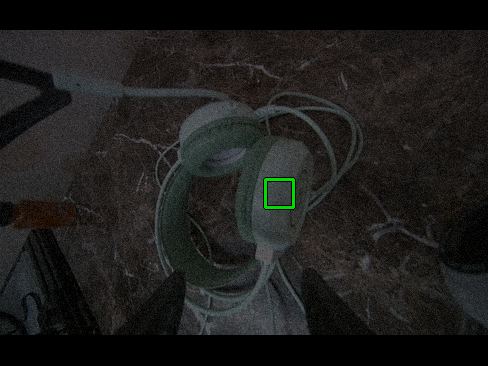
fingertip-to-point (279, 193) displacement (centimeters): right 2.8 / up 2.3 / forward 4.7
